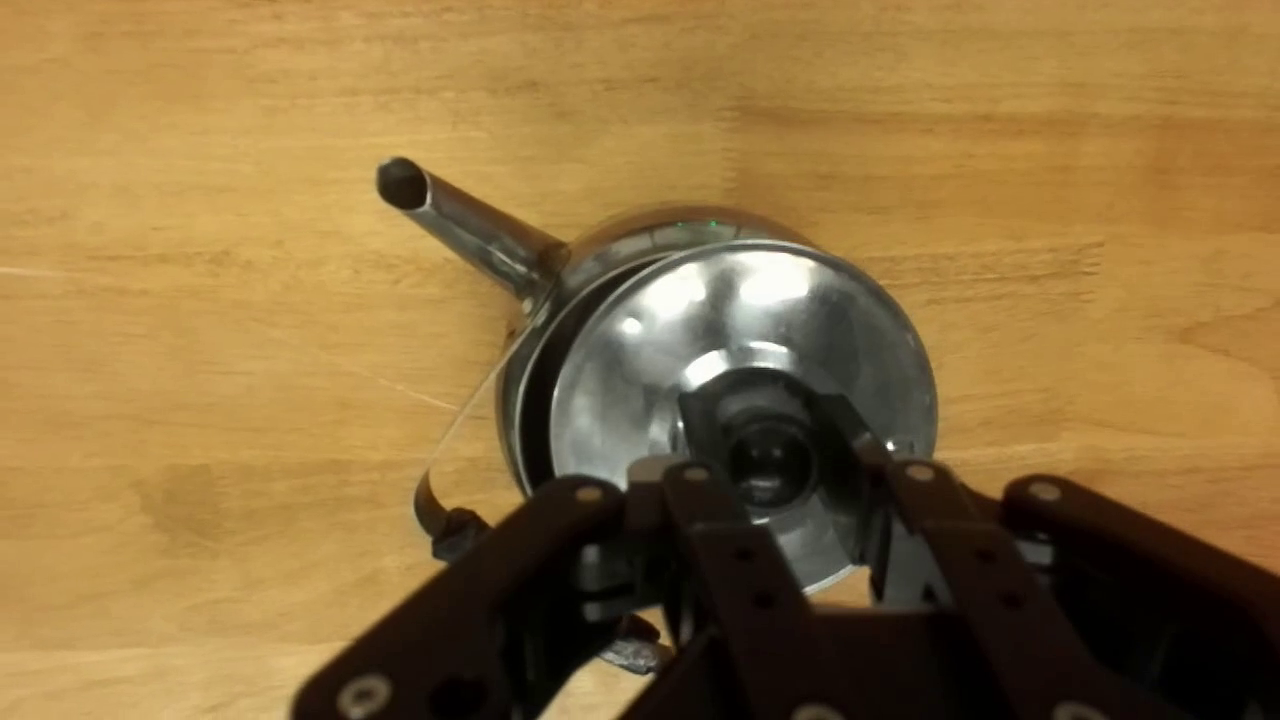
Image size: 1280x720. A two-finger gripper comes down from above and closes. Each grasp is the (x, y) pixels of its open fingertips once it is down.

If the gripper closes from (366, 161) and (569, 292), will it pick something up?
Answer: Yes

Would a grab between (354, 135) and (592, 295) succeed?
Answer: Yes

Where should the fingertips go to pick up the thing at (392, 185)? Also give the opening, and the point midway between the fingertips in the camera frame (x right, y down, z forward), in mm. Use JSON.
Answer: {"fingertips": [[438, 278], [514, 162]], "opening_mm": 39, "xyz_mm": [-46, -39, 202]}

